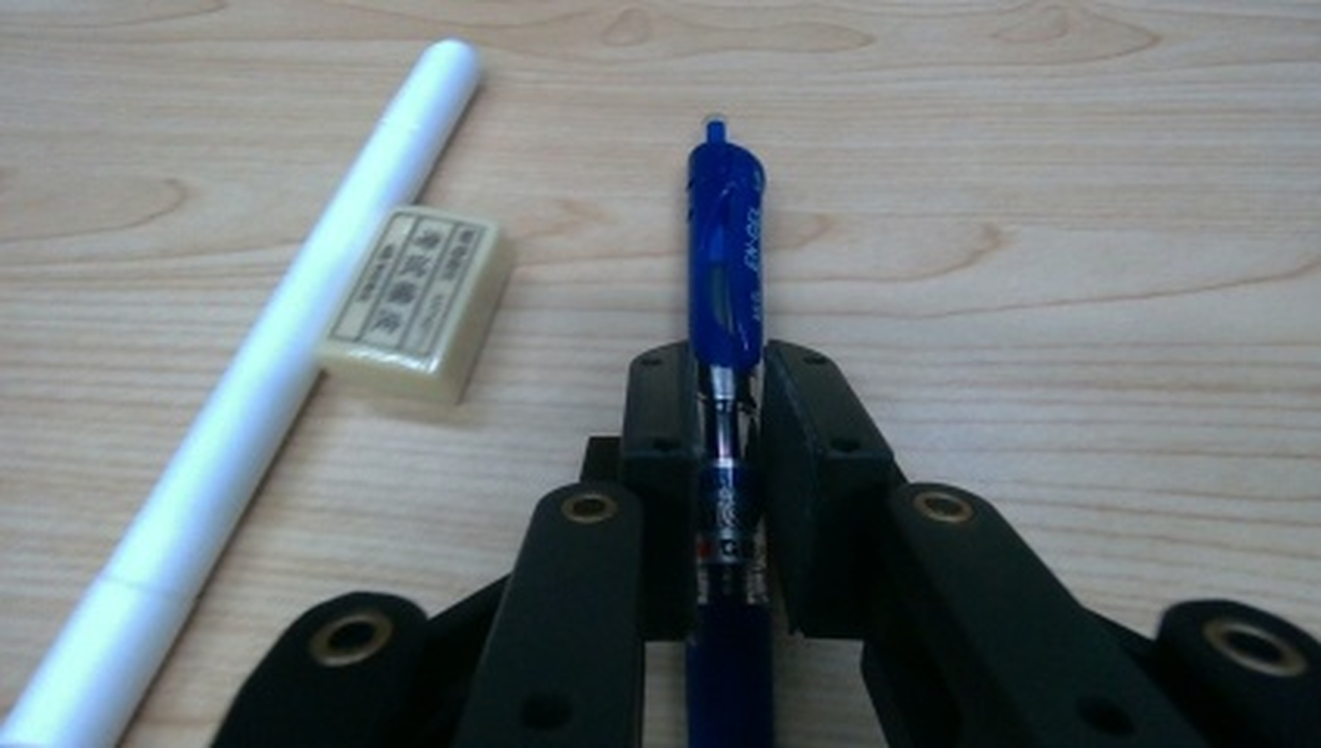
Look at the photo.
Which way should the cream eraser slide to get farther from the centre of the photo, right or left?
Left
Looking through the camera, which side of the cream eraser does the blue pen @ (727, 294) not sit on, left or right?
Left
